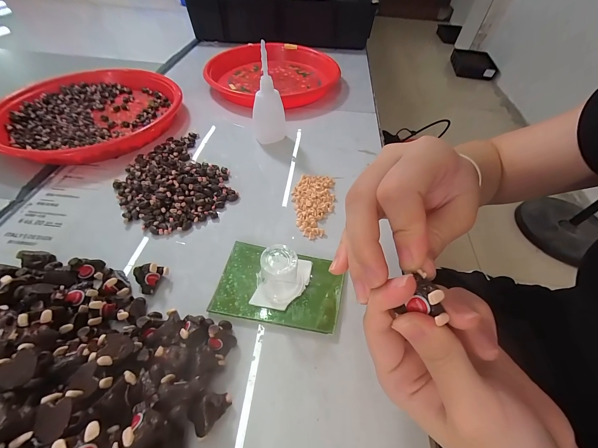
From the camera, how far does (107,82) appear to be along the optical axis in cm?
42.0

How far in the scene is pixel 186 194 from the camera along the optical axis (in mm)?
274

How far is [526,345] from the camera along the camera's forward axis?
321mm

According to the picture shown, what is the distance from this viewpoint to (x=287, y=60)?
21.04 inches

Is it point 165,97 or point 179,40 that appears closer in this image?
point 165,97

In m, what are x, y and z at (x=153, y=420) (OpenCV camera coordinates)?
(-0.076, 0.103, 0.132)

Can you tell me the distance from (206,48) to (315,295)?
642 mm

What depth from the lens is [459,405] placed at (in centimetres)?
11.1

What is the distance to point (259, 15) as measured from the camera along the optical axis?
1.902 feet

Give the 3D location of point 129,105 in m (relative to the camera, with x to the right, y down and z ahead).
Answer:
(-0.270, -0.189, 0.401)

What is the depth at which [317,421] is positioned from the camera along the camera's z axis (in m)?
0.162

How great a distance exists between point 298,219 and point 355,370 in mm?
144

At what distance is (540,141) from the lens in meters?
0.256

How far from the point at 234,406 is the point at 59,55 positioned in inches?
60.55

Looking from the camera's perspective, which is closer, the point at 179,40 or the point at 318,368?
the point at 318,368

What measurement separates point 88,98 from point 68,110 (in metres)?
0.039

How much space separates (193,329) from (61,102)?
0.433 meters

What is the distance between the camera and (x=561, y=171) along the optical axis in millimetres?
246

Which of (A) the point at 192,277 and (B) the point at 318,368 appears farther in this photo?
(A) the point at 192,277

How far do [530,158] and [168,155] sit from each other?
0.409 m

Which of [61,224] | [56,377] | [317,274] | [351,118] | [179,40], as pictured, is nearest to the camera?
[56,377]

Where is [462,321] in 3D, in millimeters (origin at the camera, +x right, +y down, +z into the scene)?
(74, 44, 114)

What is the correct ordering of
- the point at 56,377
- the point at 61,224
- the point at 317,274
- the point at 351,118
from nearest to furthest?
the point at 56,377 → the point at 317,274 → the point at 61,224 → the point at 351,118
